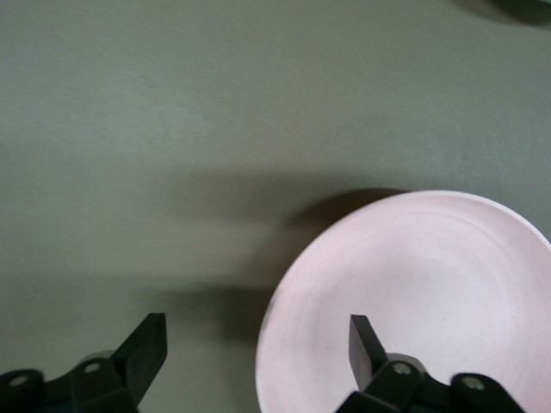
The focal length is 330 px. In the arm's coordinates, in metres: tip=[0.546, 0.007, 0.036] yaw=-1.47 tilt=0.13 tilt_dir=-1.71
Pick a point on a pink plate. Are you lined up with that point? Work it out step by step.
Pink plate: pixel (446, 270)
Spot straight below the gripper: (252, 300)
Gap right in the image ≈ 0.127 m
Gap up in the image ≈ 0.014 m
Image right, in the arm's axes = (cos(yaw), sin(yaw)) = (cos(-1.47), sin(-1.47)) = (0.101, -0.995)
Image up, in the arm's axes = (-sin(yaw), cos(yaw)) = (0.995, 0.101)
Move = gap right · image right + gap up · image up = 0.127 · (0.101, -0.995) + 0.014 · (0.995, 0.101) = (0.027, -0.125) m
Target = tip + move = (0.546, 0.007) + (0.027, -0.125) = (0.573, -0.118) m
Distance to move = √(0.027² + (-0.125)²) = 0.128 m
Lined up (within 0.02 m)? 0.128 ≥ 0.02, so no
